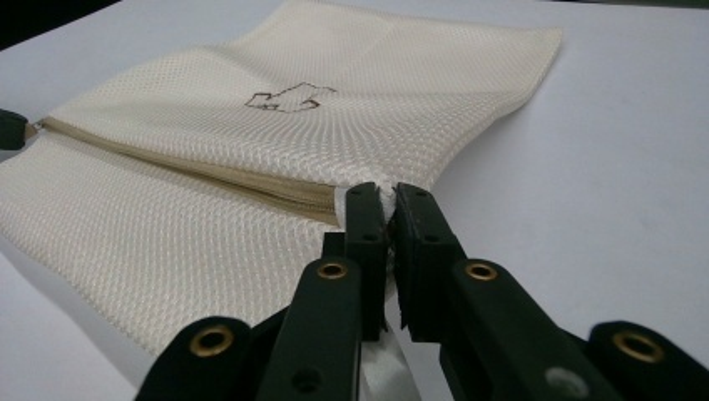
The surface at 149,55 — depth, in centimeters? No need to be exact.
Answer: about 38 cm
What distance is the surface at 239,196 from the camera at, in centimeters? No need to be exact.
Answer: about 19 cm
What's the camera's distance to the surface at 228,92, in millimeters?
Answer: about 296 mm
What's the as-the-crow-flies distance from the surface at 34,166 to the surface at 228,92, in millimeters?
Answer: about 144 mm
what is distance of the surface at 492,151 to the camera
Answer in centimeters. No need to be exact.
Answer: about 22 cm
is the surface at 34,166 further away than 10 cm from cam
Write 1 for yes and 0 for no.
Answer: 1
